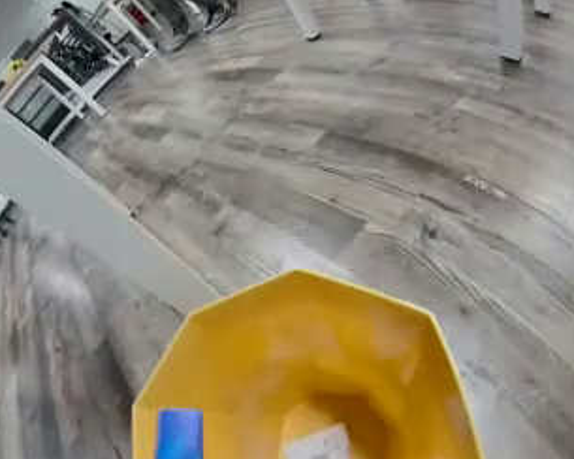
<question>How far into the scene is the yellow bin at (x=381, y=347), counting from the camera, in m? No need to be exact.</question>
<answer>About 0.22 m.</answer>
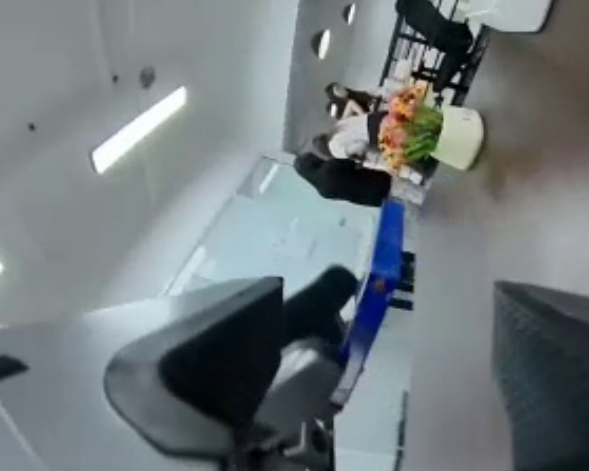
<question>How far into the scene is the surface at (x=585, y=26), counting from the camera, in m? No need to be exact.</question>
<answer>About 0.20 m.</answer>
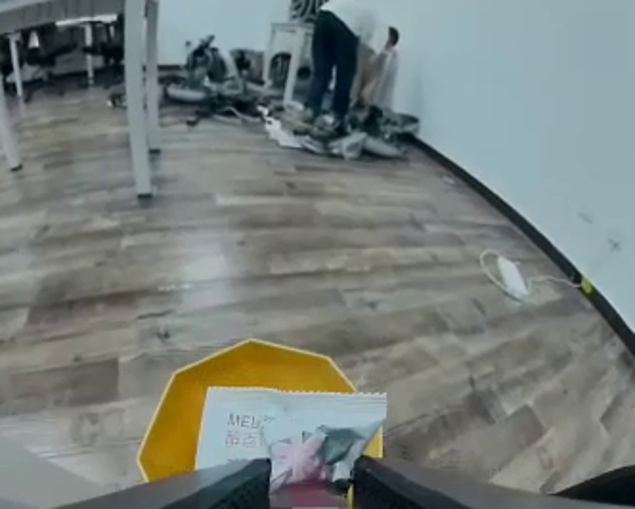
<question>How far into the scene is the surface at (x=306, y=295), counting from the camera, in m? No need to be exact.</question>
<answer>About 0.81 m.</answer>
